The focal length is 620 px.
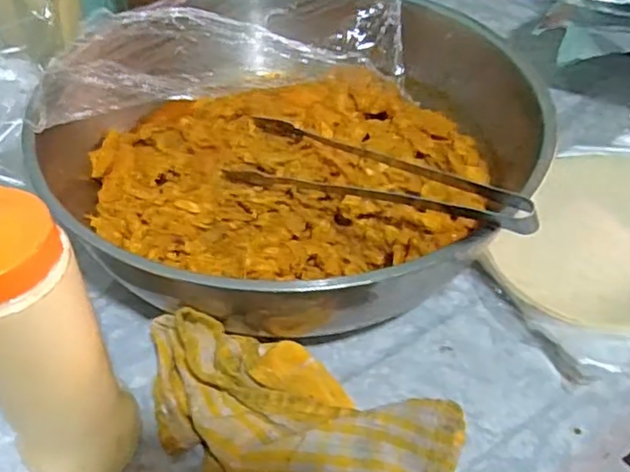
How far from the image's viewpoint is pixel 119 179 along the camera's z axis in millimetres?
497

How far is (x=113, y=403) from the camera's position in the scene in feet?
1.137

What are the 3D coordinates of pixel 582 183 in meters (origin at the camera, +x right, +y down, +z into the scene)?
(0.217, -0.042, 0.532)

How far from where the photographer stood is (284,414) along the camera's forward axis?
374 millimetres

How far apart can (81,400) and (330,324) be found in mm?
169

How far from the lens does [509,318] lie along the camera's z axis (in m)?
0.462

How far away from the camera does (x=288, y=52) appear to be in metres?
0.546

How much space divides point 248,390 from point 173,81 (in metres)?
0.272

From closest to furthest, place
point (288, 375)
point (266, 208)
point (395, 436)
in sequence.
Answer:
1. point (395, 436)
2. point (288, 375)
3. point (266, 208)

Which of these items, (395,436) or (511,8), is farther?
(511,8)

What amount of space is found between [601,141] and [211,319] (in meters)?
0.397

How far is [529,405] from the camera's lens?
16.36 inches

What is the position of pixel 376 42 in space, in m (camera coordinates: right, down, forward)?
(0.054, -0.173, 0.568)

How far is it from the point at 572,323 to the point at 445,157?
0.156 meters

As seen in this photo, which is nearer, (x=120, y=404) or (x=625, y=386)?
(x=120, y=404)

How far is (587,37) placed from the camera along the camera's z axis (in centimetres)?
61.9

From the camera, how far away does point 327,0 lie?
558 millimetres

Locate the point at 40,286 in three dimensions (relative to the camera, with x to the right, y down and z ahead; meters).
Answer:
(-0.120, 0.022, 0.258)

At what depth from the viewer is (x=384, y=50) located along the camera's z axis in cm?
56.8

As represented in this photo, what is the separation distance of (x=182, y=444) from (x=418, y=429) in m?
0.145

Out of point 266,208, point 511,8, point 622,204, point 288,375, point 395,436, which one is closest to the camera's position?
point 395,436

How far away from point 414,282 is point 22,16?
1.265ft

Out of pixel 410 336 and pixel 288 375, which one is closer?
pixel 288 375
